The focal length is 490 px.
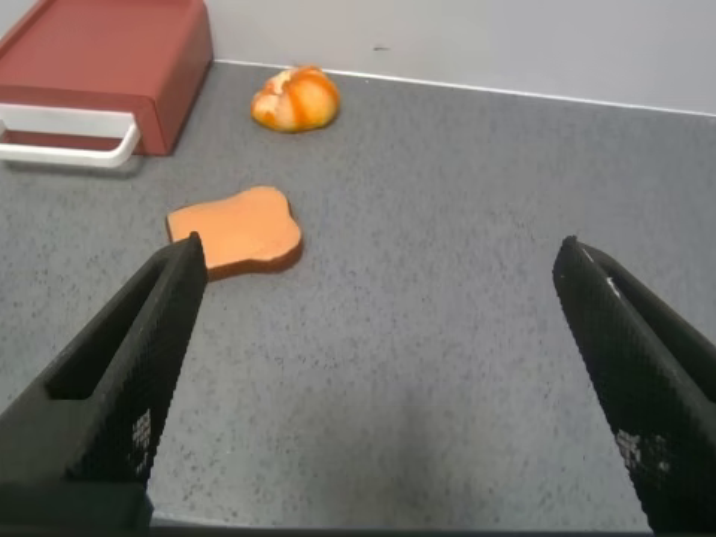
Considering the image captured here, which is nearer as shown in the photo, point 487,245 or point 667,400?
point 667,400

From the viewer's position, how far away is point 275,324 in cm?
41.3

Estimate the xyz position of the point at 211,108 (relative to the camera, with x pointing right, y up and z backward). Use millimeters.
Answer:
(-181, 197, -591)

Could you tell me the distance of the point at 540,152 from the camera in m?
0.584

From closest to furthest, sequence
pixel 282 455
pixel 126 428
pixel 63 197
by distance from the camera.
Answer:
pixel 126 428
pixel 282 455
pixel 63 197

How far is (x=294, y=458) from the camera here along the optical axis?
13.68 inches

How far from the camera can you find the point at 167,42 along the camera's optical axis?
1.779 feet

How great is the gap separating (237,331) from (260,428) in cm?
8.7

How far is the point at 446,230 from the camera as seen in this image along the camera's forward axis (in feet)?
1.625

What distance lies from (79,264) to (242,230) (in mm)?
153

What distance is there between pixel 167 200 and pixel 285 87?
19.4 cm

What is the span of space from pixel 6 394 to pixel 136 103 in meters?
0.289

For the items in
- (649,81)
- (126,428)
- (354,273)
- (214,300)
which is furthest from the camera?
(649,81)

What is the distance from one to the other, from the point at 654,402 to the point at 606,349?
17 mm

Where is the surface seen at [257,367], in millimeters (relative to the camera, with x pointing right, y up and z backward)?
(-82, -80, -388)

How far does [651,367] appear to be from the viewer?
0.083m

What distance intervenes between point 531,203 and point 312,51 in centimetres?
34.8

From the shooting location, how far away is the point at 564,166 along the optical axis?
1.874 ft

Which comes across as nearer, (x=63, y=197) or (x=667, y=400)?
(x=667, y=400)

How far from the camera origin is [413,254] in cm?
47.3

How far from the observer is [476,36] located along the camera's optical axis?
609 millimetres

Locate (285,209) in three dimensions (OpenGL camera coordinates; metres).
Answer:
(-0.070, 0.056, -0.465)

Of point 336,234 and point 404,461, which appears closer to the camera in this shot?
point 404,461
